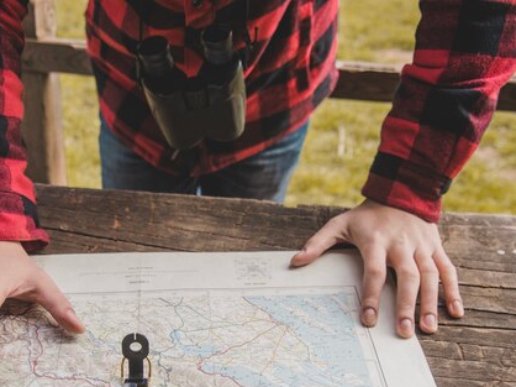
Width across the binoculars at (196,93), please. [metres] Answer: 0.150 m
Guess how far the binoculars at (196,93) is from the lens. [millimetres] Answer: 1133 mm
